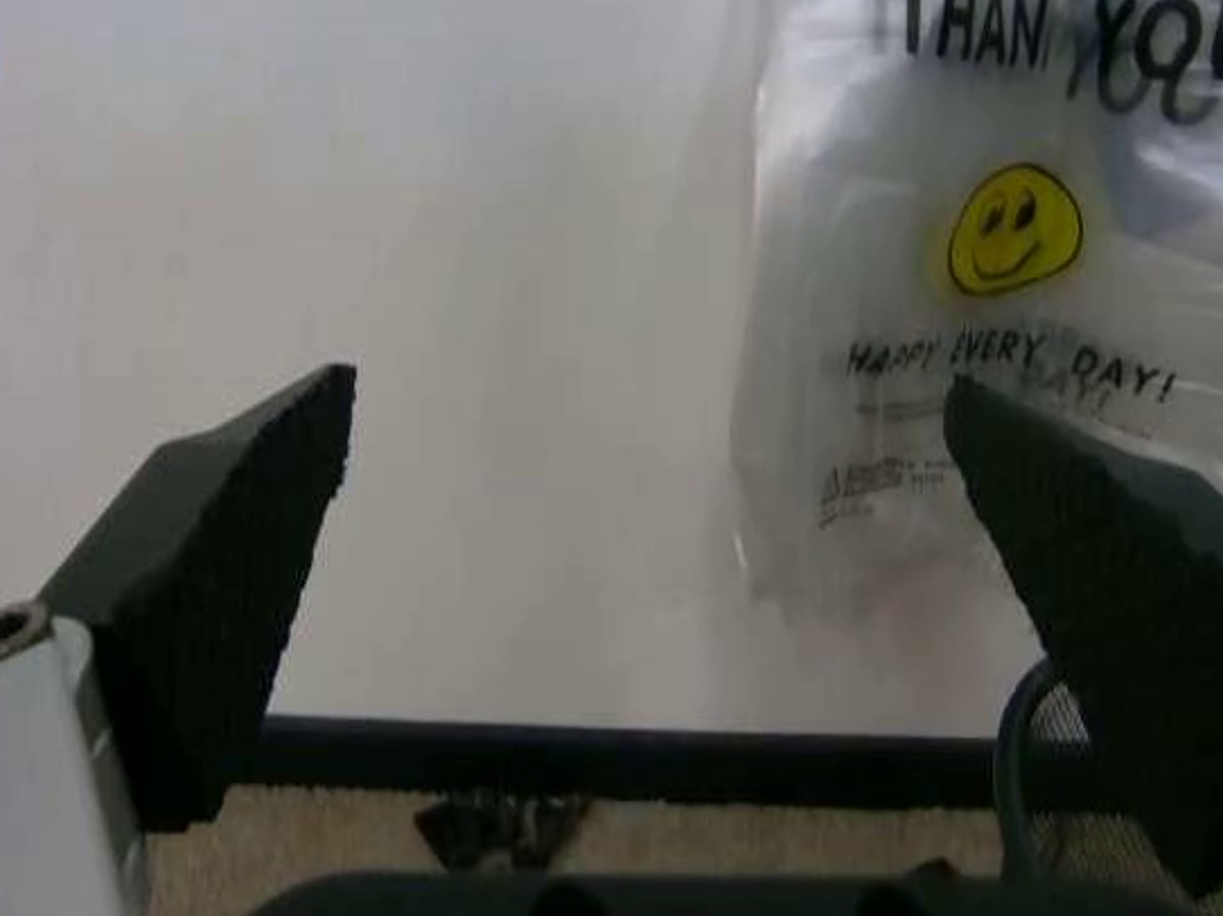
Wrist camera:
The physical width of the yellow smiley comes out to 6.2 centimetres.
